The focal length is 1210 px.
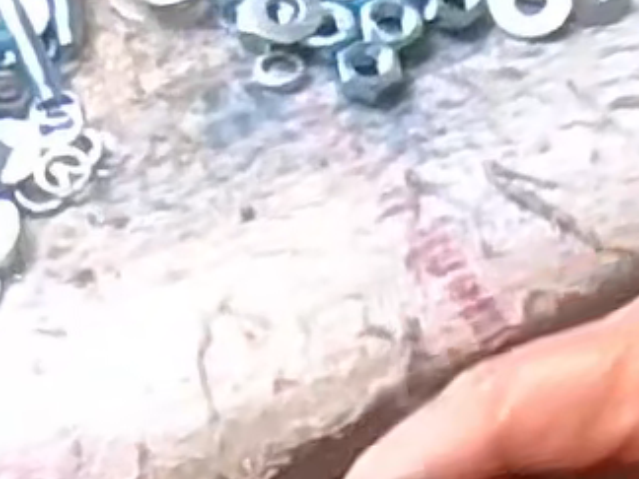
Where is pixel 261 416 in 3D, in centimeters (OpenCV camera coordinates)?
(-1.3, 4.1, 27.8)

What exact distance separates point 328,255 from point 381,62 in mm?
64

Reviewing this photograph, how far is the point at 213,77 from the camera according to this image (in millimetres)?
332

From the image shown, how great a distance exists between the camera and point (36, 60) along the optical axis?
0.322 meters

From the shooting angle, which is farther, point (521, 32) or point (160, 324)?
point (521, 32)

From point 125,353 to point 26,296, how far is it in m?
0.031

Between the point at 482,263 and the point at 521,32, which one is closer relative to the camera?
the point at 482,263

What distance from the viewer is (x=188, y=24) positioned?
13.47 inches

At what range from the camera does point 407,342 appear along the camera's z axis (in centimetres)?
28.8

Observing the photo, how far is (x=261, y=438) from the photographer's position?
0.276 metres

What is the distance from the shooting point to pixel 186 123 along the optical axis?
32.4 cm

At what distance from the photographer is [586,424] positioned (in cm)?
20.1

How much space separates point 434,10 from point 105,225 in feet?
0.367

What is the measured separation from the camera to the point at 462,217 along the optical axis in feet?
1.003

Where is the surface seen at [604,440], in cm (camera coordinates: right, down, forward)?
(4.7, 3.3, 20.2)

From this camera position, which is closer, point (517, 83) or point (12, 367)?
point (12, 367)

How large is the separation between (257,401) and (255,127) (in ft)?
0.268

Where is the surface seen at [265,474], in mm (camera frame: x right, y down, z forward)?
(-12, 53, 275)

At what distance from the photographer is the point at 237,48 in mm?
337

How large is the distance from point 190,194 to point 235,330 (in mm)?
45

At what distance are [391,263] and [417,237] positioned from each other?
0.033 feet
